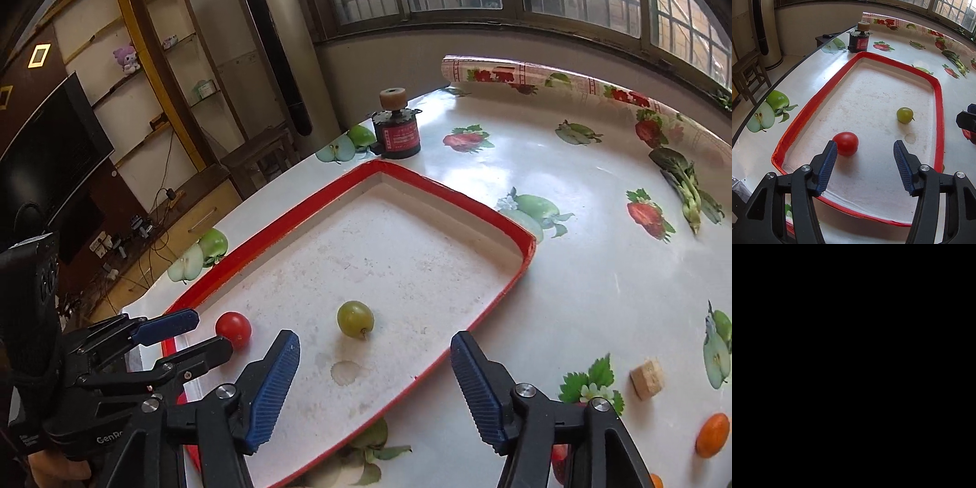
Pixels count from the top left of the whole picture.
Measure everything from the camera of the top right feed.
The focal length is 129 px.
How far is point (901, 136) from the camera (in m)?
0.193
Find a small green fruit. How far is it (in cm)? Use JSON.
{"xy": [904, 115], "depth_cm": 19.5}
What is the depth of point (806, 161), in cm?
14.8
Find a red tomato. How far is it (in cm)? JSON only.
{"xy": [846, 143], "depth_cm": 14.7}
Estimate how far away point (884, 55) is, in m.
0.359
